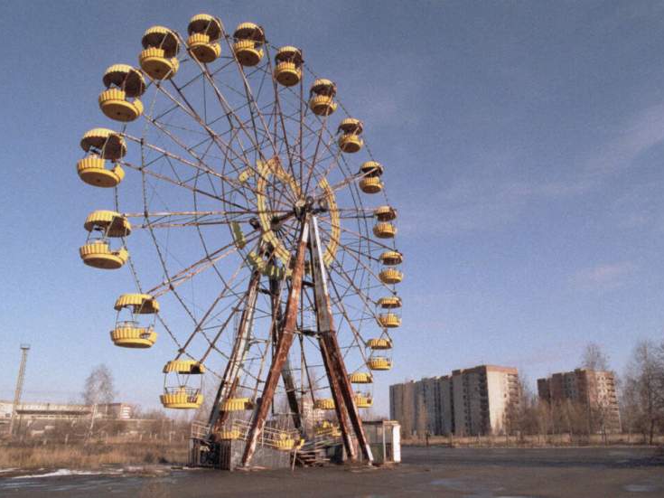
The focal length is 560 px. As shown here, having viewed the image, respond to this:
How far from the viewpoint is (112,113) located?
23.3 m

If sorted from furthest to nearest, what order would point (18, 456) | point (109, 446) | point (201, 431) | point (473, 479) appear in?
point (109, 446) → point (18, 456) → point (201, 431) → point (473, 479)

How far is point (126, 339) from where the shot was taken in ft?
73.3

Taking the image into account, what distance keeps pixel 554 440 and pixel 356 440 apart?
154 feet

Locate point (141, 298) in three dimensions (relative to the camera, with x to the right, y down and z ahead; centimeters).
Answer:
(-811, 211, 2376)

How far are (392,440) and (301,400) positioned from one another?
5.39m

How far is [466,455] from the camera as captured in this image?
3983 cm

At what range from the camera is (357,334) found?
30.7m

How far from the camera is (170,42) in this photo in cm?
2537

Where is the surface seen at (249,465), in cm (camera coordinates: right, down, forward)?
(-367, 962, 2486)

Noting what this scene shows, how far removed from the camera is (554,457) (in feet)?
113

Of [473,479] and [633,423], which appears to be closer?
[473,479]

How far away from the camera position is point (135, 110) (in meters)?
23.4

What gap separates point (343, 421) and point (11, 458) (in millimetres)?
21709

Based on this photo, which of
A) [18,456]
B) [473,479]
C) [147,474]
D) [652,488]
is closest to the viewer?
[652,488]

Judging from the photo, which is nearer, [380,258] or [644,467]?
[644,467]

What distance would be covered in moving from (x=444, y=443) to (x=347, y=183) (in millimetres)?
50340

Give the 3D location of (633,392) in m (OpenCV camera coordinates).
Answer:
(30.44, 14.49, 55.83)

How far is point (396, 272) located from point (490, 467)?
12.1 m

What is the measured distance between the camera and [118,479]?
2132 centimetres

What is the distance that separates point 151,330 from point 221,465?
25.5ft

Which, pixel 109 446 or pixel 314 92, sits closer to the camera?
pixel 314 92

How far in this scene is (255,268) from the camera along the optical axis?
30.1 m
